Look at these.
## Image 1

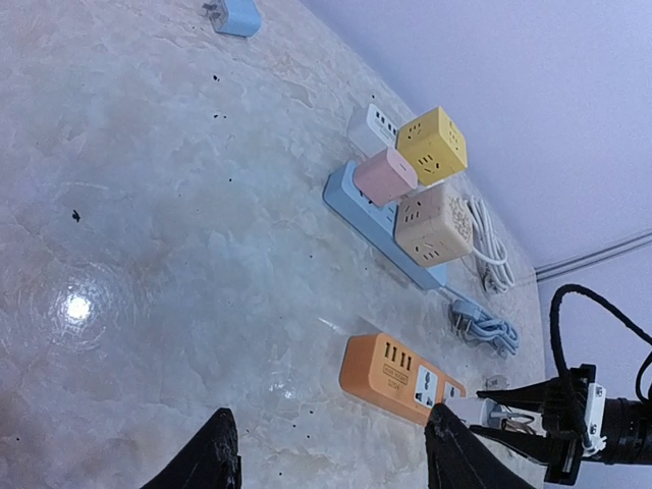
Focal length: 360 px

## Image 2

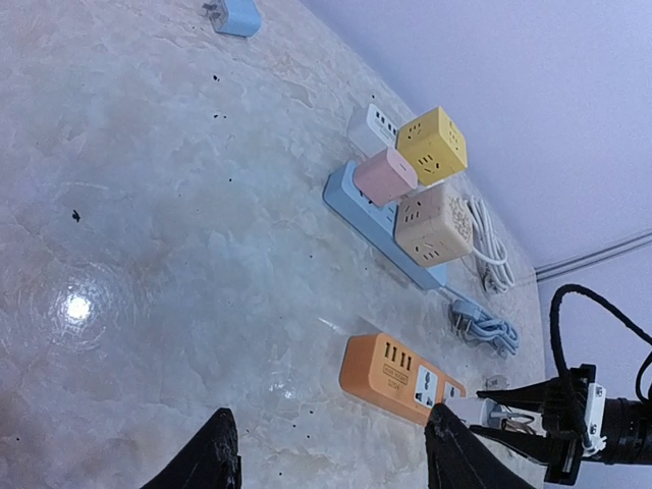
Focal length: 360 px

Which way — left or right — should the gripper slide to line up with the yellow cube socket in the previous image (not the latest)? right
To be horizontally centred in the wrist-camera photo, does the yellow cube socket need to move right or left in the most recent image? left
